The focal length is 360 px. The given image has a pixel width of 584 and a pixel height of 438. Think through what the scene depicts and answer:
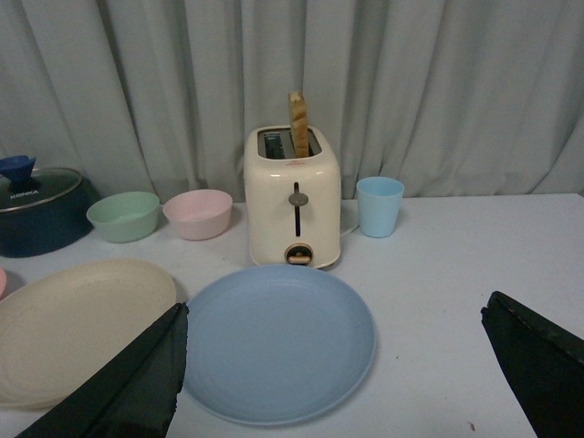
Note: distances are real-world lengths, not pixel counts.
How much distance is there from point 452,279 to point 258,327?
28.2 cm

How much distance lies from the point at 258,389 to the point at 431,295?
0.261 m

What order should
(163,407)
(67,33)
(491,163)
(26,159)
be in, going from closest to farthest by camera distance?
(163,407) < (67,33) < (26,159) < (491,163)

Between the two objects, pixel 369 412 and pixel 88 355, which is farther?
pixel 88 355

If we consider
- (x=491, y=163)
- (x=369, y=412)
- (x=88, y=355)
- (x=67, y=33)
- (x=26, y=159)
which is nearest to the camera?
(x=369, y=412)

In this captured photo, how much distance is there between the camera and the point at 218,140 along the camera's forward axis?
2.118 ft

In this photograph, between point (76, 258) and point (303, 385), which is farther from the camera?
point (76, 258)

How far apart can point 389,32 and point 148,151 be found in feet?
1.492

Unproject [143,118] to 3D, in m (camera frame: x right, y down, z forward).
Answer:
(-0.259, -0.184, 0.631)

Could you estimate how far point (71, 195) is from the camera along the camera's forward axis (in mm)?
605

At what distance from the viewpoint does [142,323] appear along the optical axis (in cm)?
45.3

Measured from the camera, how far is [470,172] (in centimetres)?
69.6

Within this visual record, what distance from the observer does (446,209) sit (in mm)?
690

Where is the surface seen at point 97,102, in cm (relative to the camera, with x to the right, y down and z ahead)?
(-32.6, -20.2, 60.2)

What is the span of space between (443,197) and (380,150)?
0.181 meters

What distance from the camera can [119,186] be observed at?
2.296 ft

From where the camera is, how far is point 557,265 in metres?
0.535

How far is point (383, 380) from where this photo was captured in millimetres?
377

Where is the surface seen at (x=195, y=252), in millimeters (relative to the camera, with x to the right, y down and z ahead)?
(-158, 47, 595)

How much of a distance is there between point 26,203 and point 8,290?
0.434ft

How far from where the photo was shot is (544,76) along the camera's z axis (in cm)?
59.6

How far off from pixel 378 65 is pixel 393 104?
69mm

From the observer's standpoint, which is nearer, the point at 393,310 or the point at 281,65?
the point at 393,310
